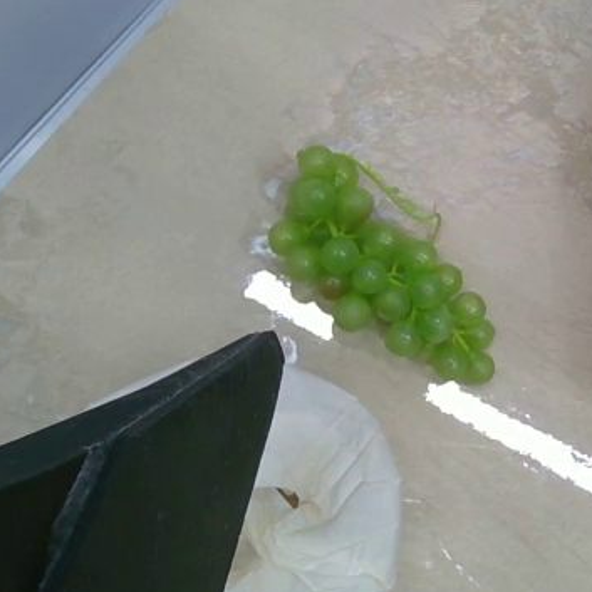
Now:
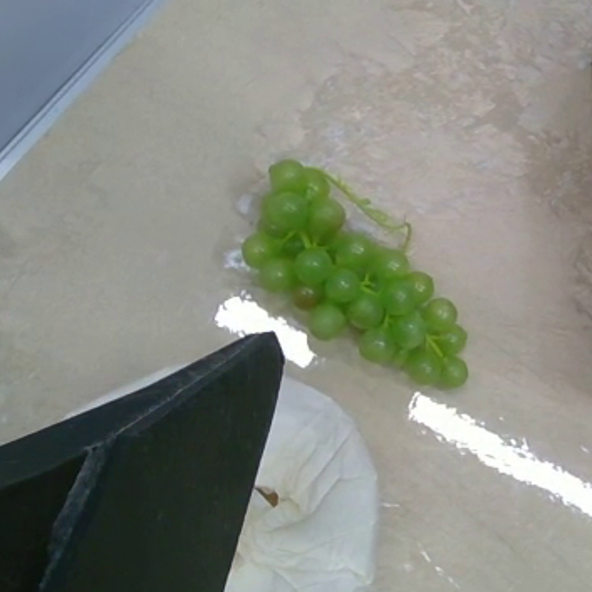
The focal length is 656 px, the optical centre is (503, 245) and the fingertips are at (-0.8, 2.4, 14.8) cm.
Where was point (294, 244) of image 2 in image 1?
[321, 231]
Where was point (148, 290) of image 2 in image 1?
[174, 275]
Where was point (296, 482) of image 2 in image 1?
[317, 484]
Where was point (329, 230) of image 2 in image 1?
[357, 219]
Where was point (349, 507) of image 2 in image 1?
[371, 511]
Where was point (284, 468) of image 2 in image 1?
[305, 470]
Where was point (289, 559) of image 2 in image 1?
[309, 563]
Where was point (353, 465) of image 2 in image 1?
[376, 468]
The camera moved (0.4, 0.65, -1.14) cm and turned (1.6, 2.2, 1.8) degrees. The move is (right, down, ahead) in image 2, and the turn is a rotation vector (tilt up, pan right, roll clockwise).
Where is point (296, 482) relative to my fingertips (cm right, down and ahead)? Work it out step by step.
In image 1: (317, 484)
Lens distortion: small
Corrected for the turn = (317, 484) rotated by (-1.6, -2.2, -1.8) degrees = (295, 514)
Disparity in y = 514 - 482 = 32 px
Pixels from centre = 514 - 245 = 269 px
Depth = (focal length * move down - pixels from centre * move ahead) / disparity = (656 * 0.65 - 269 * (-1.14)) / 32 = (426.4 - (-306.66)) / 32 = 733.06 / 32 = 22.9 cm
Right of the camera = (x - centre x) * depth / focal length = (296 - 503) * 22.9 / 656 = -7.2 cm
Down from the camera = (y - centre y) * depth / focal length = (482 - 245) * 22.9 / 656 = 8.3 cm
Offset = (right, down, depth) - fingertips = (-7.2, 8.3, 22.9) - (-0.8, 2.4, 14.8) = (-6.4, 5.9, 8.1) cm
Between the fingers? no
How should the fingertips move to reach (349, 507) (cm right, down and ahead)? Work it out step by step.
In image 1: (371, 511)
Lens distortion: small
Corrected for the turn = (371, 511) rotated by (-1.6, -2.2, -1.8) degrees = (352, 539)
Disparity in y = 539 - 507 = 32 px
Pixels from centre = 539 - 245 = 294 px
Depth = (focal length * move down - pixels from centre * move ahead) / disparity = (656 * 0.65 - 294 * (-1.14)) / 32 = (426.4 - (-335.16)) / 32 = 761.56 / 32 = 23.8 cm
Right of the camera = (x - centre x) * depth / focal length = (349 - 503) * 23.8 / 656 = -5.6 cm
Down from the camera = (y - centre y) * depth / focal length = (507 - 245) * 23.8 / 656 = 9.5 cm
Offset = (right, down, depth) - fingertips = (-5.6, 9.5, 23.8) - (-0.8, 2.4, 14.8) = (-4.8, 7.1, 9.0) cm
Between the fingers? no
